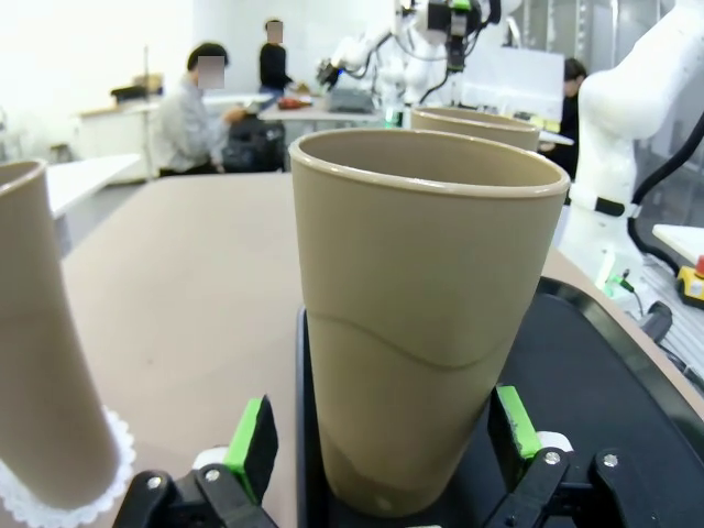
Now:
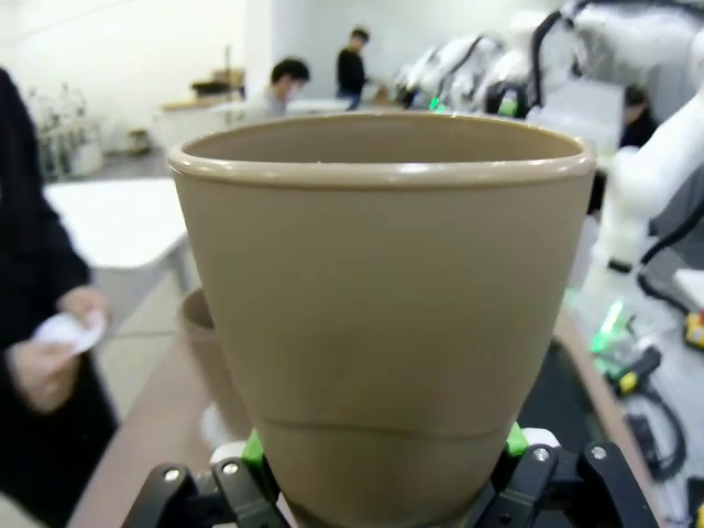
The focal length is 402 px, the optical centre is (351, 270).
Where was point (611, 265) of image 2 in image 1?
[599, 208]
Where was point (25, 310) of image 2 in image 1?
out of view
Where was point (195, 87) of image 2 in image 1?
[114, 93]
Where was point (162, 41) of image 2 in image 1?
[82, 47]
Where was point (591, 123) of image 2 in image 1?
[531, 94]
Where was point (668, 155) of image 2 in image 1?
[655, 67]
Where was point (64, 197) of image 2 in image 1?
out of view
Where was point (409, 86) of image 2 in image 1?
[335, 60]
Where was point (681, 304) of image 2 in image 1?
[669, 258]
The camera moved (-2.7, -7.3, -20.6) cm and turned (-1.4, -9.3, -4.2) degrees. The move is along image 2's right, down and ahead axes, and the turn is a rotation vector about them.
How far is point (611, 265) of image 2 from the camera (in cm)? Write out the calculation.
Same point in image 1: (599, 208)
Lens distortion: too large to triangulate
Depth by eye ≈ 69.3 cm
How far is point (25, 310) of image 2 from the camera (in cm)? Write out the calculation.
Same point in image 1: out of view, so can't triangulate
Depth by eye ≈ 39.0 cm
